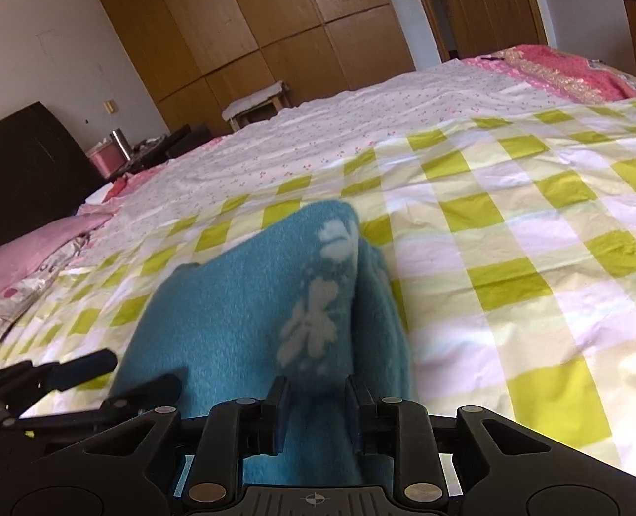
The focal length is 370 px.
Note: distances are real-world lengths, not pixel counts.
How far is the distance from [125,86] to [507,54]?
219.5 centimetres

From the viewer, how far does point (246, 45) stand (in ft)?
6.542

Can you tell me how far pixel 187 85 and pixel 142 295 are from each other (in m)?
2.179

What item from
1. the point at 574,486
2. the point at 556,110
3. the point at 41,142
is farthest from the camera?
the point at 41,142

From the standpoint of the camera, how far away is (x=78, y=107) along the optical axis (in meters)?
1.604

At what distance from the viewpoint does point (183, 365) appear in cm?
18.7

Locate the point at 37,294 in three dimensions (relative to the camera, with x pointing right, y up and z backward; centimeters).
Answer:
(-75.5, -7.7, -78.3)

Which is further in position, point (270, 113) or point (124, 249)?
point (270, 113)

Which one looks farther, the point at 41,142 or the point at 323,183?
the point at 41,142

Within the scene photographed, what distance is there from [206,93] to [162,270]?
6.845 feet

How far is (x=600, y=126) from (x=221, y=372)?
586 millimetres

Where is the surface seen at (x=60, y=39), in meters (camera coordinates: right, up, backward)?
(-1.461, 1.323, -1.464)

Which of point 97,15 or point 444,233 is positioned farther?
point 97,15

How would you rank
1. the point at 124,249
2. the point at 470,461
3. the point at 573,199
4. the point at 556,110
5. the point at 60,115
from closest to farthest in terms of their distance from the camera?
1. the point at 470,461
2. the point at 573,199
3. the point at 556,110
4. the point at 124,249
5. the point at 60,115

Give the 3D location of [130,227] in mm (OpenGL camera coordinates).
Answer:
(-492, 90, -883)

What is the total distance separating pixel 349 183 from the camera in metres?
0.505

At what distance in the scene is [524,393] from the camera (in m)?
0.182

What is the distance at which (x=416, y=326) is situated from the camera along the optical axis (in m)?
0.255

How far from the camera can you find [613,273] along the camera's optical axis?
8.57 inches

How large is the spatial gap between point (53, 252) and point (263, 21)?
178.5cm

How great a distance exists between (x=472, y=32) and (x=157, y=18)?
212.0 cm

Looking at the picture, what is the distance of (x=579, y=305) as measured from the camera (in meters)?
0.211

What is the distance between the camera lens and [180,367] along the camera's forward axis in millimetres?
187
